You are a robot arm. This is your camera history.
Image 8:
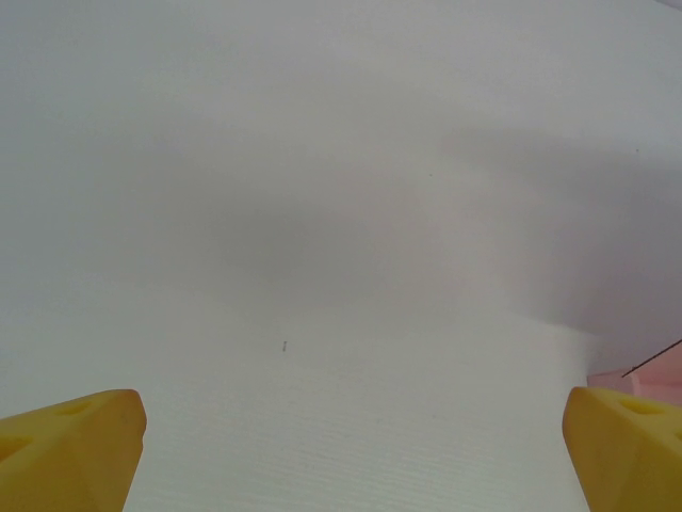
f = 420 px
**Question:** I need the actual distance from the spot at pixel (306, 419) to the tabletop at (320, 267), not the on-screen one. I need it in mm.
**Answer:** 92 mm

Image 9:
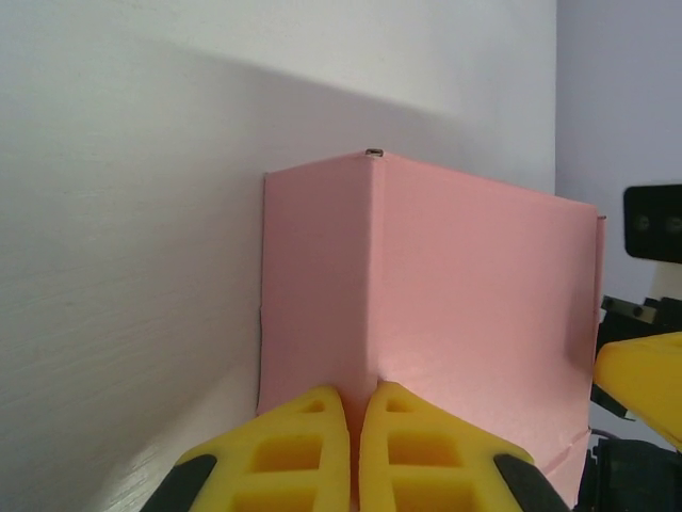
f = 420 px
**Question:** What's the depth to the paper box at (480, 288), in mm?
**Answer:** 120 mm

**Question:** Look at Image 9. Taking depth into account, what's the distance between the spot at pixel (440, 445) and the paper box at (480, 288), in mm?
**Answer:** 59 mm

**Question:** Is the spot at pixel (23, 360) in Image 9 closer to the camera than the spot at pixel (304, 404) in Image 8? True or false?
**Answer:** true

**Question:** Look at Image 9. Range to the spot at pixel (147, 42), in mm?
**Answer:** 84 mm

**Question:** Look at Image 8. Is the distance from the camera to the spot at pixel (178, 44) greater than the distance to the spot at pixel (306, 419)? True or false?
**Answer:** true

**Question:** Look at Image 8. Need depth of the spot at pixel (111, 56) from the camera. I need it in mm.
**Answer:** 288 mm

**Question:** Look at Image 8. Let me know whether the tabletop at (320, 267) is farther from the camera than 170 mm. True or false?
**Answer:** true

